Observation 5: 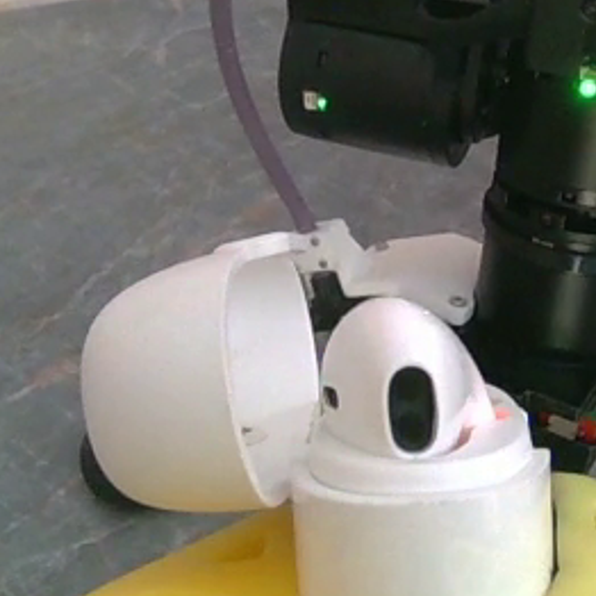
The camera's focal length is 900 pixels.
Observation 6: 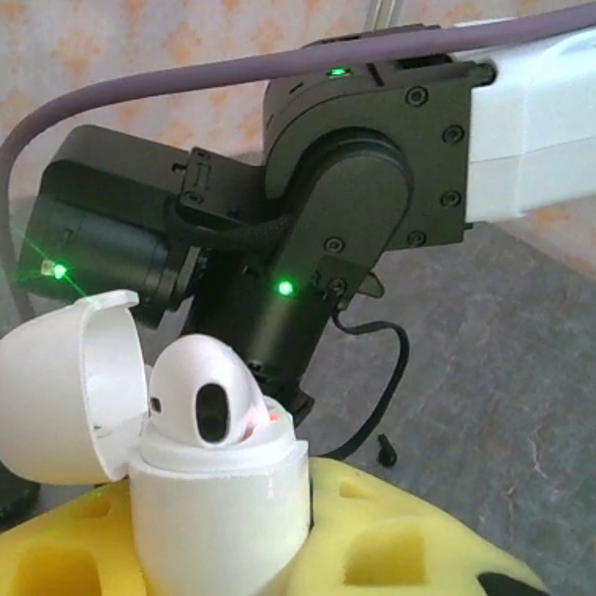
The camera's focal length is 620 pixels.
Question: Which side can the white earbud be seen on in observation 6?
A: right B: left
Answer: B

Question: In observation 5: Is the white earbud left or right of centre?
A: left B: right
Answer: B

